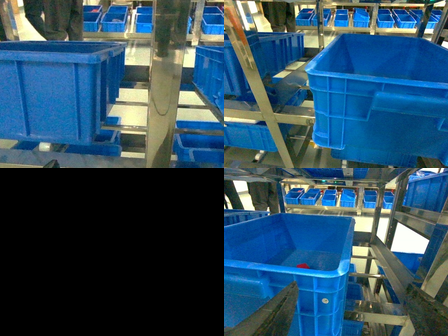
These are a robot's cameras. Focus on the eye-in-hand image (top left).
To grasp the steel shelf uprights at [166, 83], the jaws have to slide right.
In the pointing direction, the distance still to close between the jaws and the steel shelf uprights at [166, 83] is 205 mm.
